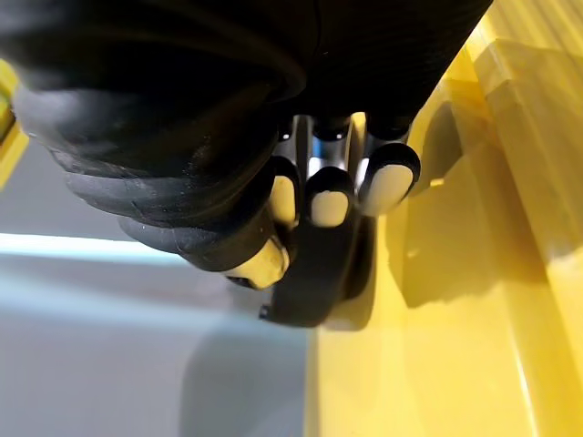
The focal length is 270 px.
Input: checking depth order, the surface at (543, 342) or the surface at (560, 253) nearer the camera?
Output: The surface at (560, 253)
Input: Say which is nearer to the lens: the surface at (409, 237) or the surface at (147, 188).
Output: The surface at (147, 188)
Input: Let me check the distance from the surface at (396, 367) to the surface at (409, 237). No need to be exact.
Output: 3 in
